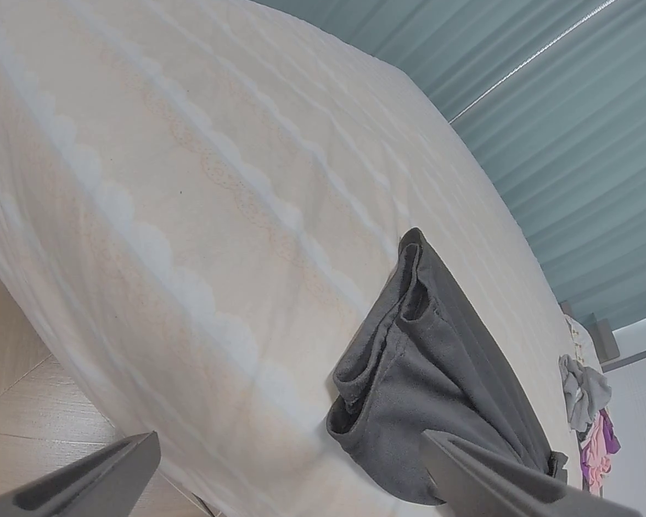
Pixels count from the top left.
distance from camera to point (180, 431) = 13.3 cm
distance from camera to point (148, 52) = 16.5 cm
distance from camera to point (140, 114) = 13.8 cm
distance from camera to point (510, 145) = 137.6 cm
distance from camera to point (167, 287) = 11.6 cm
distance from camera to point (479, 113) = 137.9 cm
